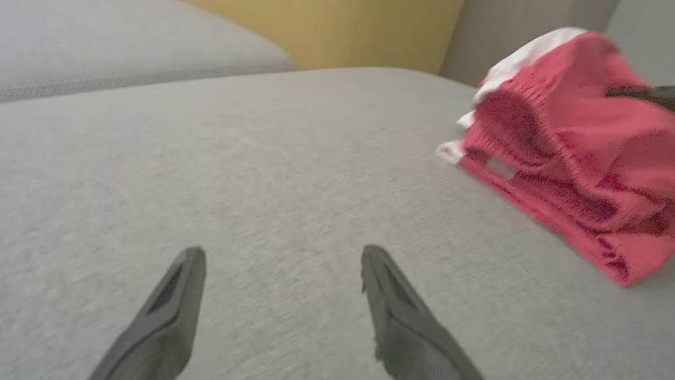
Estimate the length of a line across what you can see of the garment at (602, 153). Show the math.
True span ≈ 9.5 cm
Endpoints: (549, 228), (641, 99)
Span in the image = √((641 − 549)² + (228 − 99)²) = 158 px
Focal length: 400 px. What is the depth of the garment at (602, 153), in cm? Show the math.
Depth = focal length × true span ÷ span in the image = 400 × 9.5 ÷ 158 = 24.1 cm
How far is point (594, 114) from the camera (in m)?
0.23
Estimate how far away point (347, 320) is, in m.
0.16
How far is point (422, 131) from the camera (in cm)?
32.7
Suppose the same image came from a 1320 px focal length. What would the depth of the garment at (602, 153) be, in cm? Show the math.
Depth = focal length × true span ÷ span in the image = 1320 × 9.5 ÷ 158 = 79.4 cm
